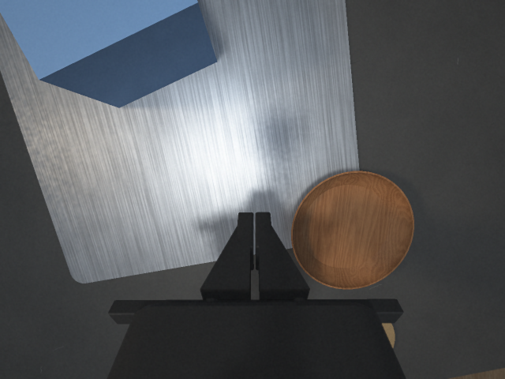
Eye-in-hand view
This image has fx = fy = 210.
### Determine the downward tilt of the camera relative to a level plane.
about 80 deg

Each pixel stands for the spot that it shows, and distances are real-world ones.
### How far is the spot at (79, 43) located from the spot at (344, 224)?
about 0.222 m

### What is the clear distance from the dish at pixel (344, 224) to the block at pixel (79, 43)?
about 0.130 m

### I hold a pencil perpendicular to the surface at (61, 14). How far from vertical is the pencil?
about 0 deg

